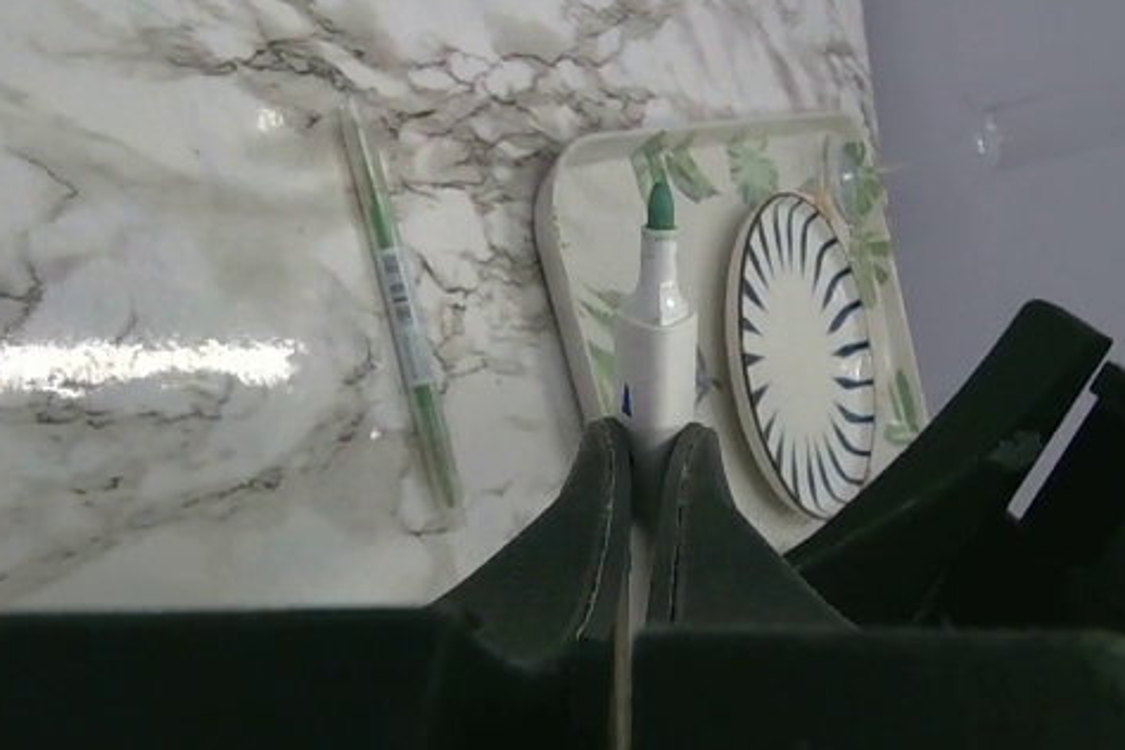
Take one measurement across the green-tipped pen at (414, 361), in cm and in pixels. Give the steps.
Physical size ≈ 14.5 cm
Edges: (353, 111), (452, 512)
Size in pixels = √((452 − 353)² + (512 − 111)²) = 413 px
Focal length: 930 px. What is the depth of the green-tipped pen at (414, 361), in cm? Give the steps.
Depth = focal length × physical size ÷ size in pixels = 930 × 14.5 ÷ 413 = 32.7 cm
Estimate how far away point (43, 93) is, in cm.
23.4
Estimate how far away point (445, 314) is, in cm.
34.5
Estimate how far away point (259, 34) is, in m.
0.292
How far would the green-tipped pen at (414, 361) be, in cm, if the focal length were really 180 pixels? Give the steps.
Depth = focal length × physical size ÷ size in pixels = 180 × 14.5 ÷ 413 = 6.3 cm
